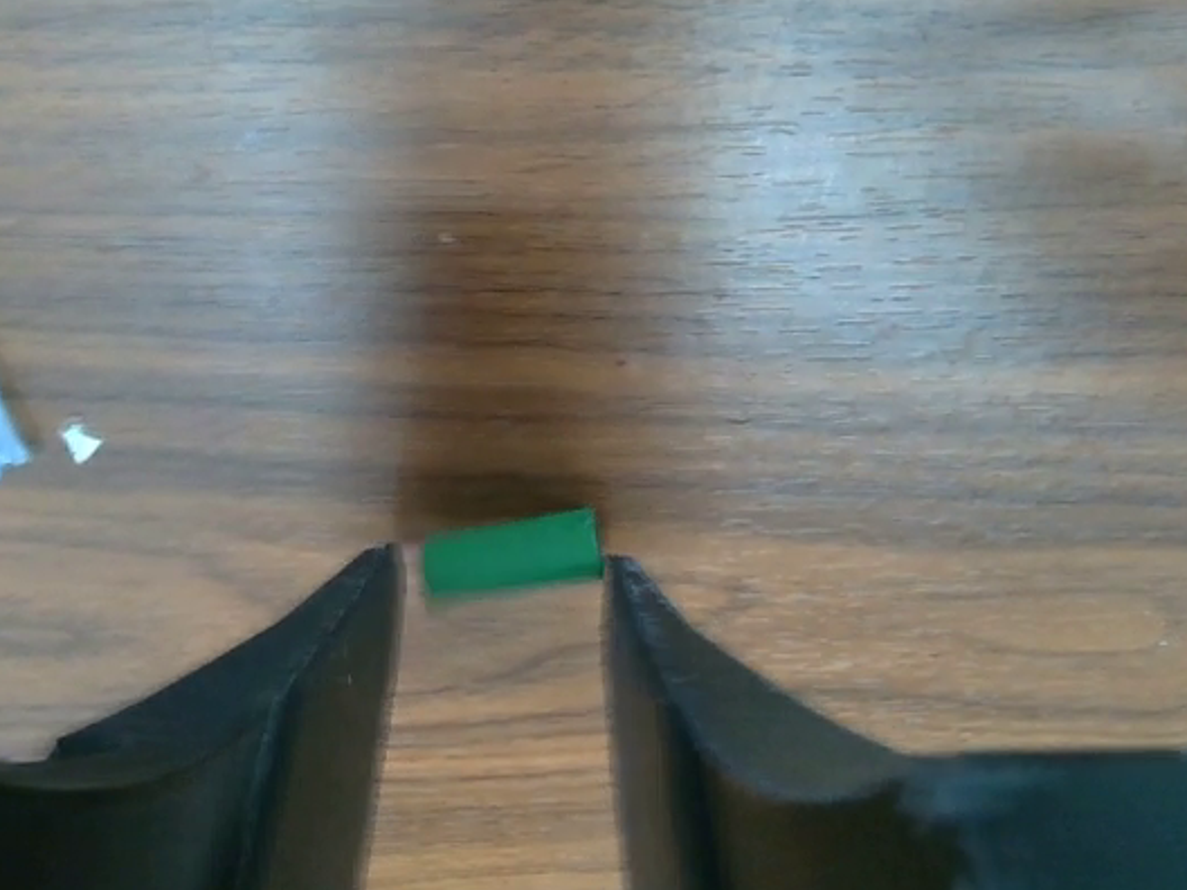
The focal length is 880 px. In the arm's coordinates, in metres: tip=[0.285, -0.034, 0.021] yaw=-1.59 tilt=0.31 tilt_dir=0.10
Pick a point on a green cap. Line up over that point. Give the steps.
Green cap: pixel (540, 551)
Where the gripper would land: (498, 569)
Gap right in the picture ≈ 0.007 m
Gap up in the picture ≈ 0.003 m
Picture right, in the arm's axes = (cos(yaw), sin(yaw)) = (cos(-1.59), sin(-1.59)) = (-0.019, -1.000)
Picture up, in the arm's axes = (-sin(yaw), cos(yaw)) = (1.000, -0.019)
Move = gap right · picture right + gap up · picture up = 0.007 · (-0.019, -1.000) + 0.003 · (1.000, -0.019) = (0.003, -0.007) m
New position = tip + move = (0.285, -0.034) + (0.003, -0.007) = (0.288, -0.041) m
Length of the move = √(0.003² + (-0.007)²) = 0.008 m
Lined up before moving (within 0.02 m)? 0.008 < 0.02, so yes
